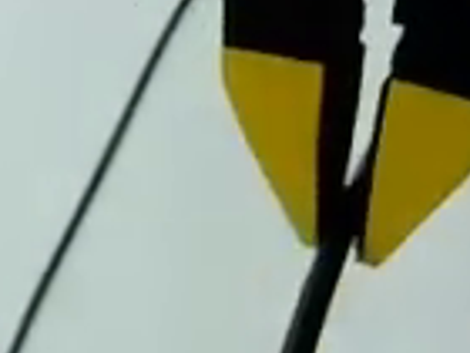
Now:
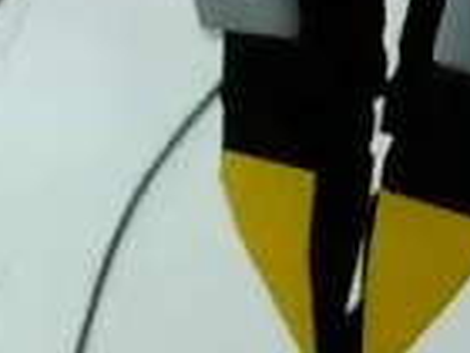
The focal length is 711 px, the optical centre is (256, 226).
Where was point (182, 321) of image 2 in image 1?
[72, 247]
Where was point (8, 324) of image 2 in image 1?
out of view
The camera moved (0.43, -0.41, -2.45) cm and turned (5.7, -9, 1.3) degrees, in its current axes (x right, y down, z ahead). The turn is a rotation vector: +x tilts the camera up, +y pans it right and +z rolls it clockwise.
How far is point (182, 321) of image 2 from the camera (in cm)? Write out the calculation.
In image 1: (72, 247)
Lens distortion: small
With the camera's turn undone = (72, 247) rotated by (-5.7, 9, -1.3) degrees = (188, 320)
Disparity in x = 188 - 182 = 6 px, too small to triangulate
Depth by eye ~ 47.6 cm
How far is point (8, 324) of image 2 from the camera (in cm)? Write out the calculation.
In image 1: out of view, so can't triangulate
Depth by eye ~ 63.5 cm
